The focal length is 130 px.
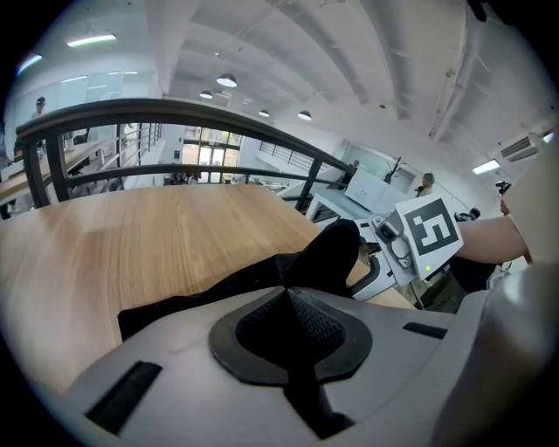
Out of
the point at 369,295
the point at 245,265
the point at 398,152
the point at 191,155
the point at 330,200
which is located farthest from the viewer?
the point at 191,155

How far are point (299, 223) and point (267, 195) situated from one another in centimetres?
19.0

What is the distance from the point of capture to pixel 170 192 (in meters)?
0.310

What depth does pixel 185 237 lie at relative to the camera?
0.214 meters

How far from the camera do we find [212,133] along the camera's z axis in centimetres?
537.4

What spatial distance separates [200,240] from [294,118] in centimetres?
730.6

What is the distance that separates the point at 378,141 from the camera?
367.1 centimetres

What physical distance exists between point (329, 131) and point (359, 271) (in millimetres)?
6164

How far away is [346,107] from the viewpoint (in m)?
3.900

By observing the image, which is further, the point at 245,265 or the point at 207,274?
the point at 245,265

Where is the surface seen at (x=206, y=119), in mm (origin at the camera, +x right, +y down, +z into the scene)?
(-269, -359, 356)

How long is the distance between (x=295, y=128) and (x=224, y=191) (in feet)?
22.792

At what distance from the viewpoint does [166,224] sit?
0.715 feet

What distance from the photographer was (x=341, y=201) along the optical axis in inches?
36.50

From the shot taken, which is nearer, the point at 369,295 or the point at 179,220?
the point at 369,295

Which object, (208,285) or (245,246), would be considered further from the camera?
(245,246)

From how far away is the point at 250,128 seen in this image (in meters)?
0.481

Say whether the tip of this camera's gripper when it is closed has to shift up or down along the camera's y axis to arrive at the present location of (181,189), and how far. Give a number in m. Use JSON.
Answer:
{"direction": "up", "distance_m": 0.153}

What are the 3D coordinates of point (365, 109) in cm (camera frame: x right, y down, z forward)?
(302.8, -412.1, 350.8)

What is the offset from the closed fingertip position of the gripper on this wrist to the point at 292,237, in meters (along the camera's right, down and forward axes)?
(0.014, -0.011, 0.217)

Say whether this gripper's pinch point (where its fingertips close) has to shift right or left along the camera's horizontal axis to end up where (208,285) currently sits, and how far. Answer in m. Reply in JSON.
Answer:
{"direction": "left", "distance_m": 0.114}

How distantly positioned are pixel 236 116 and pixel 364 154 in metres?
6.377

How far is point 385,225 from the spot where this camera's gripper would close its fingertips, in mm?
129

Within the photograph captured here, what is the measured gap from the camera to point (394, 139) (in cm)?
327.0

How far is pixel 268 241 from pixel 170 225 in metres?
0.211

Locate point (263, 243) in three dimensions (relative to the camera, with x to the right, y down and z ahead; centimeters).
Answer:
(-4.2, 4.7, 27.6)

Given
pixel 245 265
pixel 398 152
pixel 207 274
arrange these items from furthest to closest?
1. pixel 398 152
2. pixel 245 265
3. pixel 207 274
